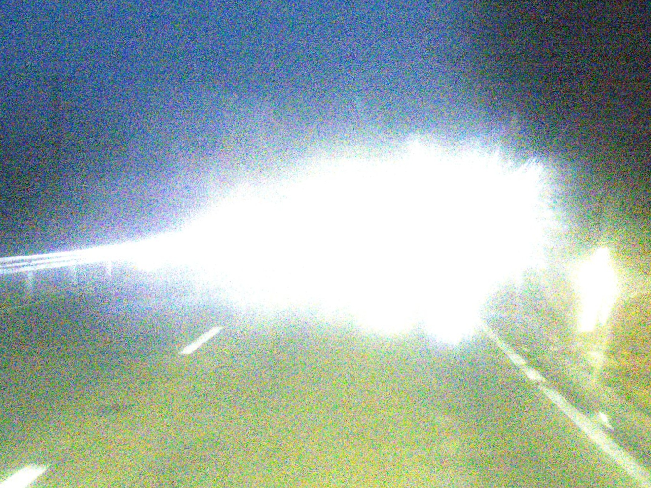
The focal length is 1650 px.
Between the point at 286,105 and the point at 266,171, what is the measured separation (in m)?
2.60

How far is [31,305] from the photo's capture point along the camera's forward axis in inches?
1031

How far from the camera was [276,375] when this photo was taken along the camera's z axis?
48.4ft

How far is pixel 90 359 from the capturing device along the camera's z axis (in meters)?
16.6

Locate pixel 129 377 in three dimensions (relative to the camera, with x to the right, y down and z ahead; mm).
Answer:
(-1734, 1174, 14643)

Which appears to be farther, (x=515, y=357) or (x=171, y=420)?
(x=515, y=357)

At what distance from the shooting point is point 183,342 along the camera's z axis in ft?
61.1

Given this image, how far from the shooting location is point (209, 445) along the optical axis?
10.7m

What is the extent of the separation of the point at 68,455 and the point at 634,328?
9.36 meters

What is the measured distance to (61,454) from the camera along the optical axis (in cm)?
977

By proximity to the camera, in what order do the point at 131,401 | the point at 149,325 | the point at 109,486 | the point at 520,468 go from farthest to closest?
the point at 149,325
the point at 131,401
the point at 520,468
the point at 109,486

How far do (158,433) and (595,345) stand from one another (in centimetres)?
723

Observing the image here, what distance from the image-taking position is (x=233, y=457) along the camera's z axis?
32.4 ft

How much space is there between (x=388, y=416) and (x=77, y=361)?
4.96 m

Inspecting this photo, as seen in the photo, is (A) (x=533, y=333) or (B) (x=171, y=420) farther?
(A) (x=533, y=333)

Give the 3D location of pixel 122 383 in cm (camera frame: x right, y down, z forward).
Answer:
(-171, 117, 1398)

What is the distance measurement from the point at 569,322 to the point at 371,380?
4.88 m

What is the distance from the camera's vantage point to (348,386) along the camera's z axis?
46.1ft

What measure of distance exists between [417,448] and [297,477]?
1.35 m

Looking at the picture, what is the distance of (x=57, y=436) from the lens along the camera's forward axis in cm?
1064

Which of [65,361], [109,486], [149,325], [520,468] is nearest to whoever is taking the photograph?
[109,486]

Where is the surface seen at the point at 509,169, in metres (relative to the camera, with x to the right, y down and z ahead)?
(2.09, -0.84, 18.56)

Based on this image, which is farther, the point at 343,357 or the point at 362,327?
the point at 362,327
